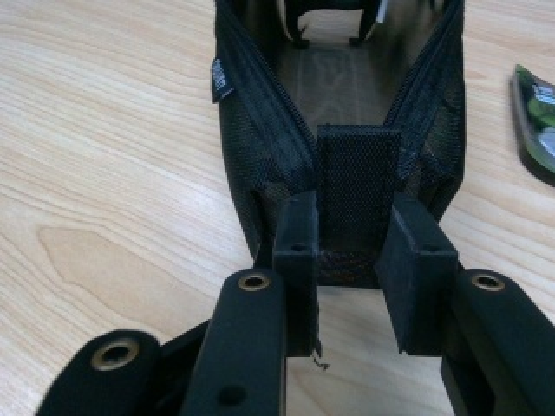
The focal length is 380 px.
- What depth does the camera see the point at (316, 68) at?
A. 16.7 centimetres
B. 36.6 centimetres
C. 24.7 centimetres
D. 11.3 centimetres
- C
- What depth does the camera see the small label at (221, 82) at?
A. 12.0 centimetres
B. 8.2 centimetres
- A
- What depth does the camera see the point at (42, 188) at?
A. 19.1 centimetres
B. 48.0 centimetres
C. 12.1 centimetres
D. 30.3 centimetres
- A
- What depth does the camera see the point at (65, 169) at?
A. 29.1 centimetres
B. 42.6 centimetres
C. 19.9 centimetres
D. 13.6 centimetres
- C
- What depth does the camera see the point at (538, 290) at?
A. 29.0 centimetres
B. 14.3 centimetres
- B
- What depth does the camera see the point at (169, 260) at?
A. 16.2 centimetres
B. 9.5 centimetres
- A
